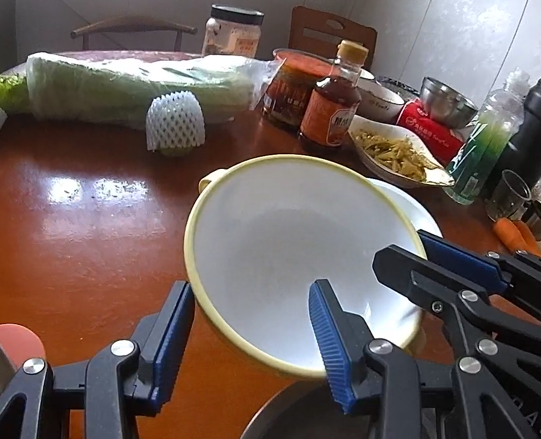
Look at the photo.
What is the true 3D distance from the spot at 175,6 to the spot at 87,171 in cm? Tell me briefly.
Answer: Somewhere around 112.9cm.
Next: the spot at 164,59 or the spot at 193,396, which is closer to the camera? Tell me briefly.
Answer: Should be the spot at 193,396.
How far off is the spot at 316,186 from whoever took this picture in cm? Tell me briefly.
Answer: Depth: 17.0cm.
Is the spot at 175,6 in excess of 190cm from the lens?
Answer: no
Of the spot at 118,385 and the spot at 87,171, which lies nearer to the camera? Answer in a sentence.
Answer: It looks like the spot at 118,385 is nearer.
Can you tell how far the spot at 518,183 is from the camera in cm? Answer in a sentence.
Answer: I'd estimate 40.2cm.
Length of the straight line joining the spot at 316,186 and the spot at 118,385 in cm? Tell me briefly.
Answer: approx 13.8cm
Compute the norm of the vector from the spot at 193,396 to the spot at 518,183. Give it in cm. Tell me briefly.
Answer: approx 55.0cm
